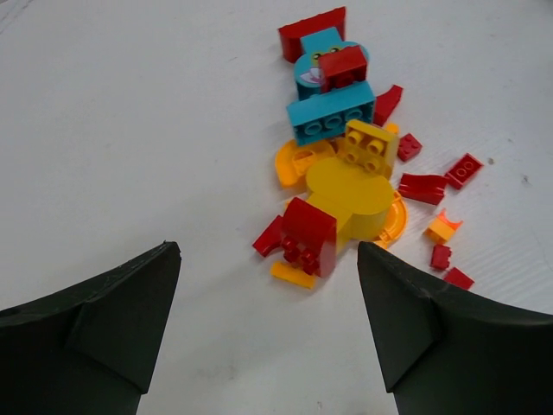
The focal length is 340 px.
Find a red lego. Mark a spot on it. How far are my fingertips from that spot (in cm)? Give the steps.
Where the fingertips would meet: at (265, 249), depth ~ 14.9 cm
Red lego: at (467, 166), depth ~ 25.4 cm
Forward = object depth - fingertip depth = 25.4 - 14.9 = 10.5 cm
Right of the fingertips ~ 14.9 cm
Down from the fingertips ~ -5.1 cm
Distance = sqrt(forward**2 + right**2 + down**2) = sqrt(10.5**2 + 14.9**2 + (-5.1)**2) = 18.9 cm
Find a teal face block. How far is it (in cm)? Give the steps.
Position in the image: (320, 117)
Edges: (292, 125), (374, 101)
Size in the image = sqrt((374 - 292)**2 + (125 - 101)**2) = 85 px
Real size ~ 6.3 cm
Depth = focal length * real size / size in the image = 340 * 6.3 / 85 = 25.2 cm
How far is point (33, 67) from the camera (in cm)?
38.3
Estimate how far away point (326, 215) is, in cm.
20.1
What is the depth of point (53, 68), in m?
0.377
